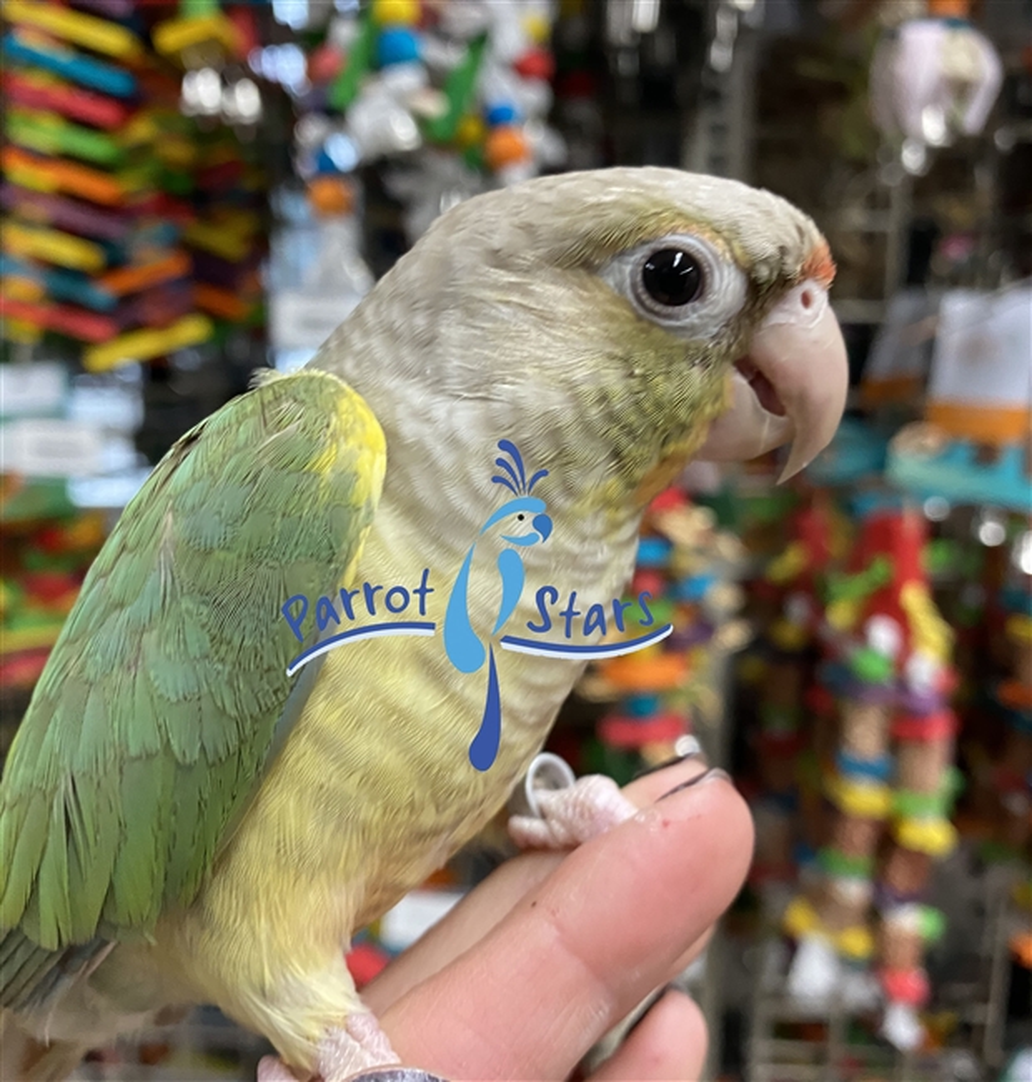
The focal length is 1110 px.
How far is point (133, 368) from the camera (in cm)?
51.8
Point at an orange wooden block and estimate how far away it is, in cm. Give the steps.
Position in the image: (145, 275)
Opposite edges: (100, 287), (188, 262)
Size in the image = √((188 − 100)² + (287 − 262)²) = 91 px
True size ≈ 4.3 cm
Depth = focal length × true size ÷ size in the image = 1110 × 4.3 ÷ 91 = 52.5 cm
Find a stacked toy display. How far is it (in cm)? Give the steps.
Position in the image: (879, 781)
Opposite edges: (884, 1031), (899, 511)
Size in the image = √((899 − 884)² + (1031 − 511)²) = 520 px
True size ≈ 24.7 cm
Depth = focal length × true size ÷ size in the image = 1110 × 24.7 ÷ 520 = 52.7 cm
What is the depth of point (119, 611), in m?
0.32
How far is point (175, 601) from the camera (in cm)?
31.1
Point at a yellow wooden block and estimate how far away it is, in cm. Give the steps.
Position in the image: (148, 343)
Opposite edges: (84, 362), (212, 325)
Size in the image = √((212 − 84)² + (362 − 325)²) = 133 px
True size ≈ 6.1 cm
Depth = focal length × true size ÷ size in the image = 1110 × 6.1 ÷ 133 = 50.9 cm
